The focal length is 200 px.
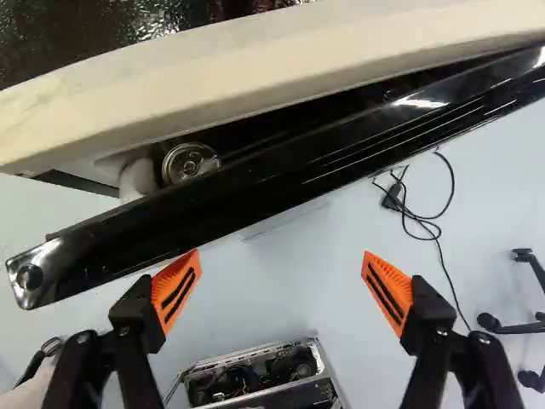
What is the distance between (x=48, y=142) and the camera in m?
0.11

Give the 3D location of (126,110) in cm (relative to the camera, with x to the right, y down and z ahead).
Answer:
(-8.9, -5.9, 11.6)

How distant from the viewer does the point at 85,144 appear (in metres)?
0.12

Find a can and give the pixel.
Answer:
[188,163]

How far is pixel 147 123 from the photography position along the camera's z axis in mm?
119

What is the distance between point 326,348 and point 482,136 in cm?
128.2

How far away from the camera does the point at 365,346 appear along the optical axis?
2.918ft

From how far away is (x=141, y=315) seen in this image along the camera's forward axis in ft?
0.35

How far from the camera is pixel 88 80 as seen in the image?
117 millimetres

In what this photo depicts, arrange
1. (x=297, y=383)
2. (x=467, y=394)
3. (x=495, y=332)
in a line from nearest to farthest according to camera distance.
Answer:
(x=467, y=394) < (x=297, y=383) < (x=495, y=332)

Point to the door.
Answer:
(281, 170)

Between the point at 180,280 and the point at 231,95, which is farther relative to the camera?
the point at 180,280

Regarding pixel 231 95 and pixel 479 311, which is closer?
pixel 231 95

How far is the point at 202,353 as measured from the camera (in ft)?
2.76

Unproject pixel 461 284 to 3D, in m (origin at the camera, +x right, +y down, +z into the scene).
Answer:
(0.851, 0.337, 0.940)

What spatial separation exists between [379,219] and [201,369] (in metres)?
0.97

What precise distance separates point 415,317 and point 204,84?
0.587 feet

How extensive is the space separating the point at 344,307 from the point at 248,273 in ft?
1.48

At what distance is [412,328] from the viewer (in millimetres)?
113
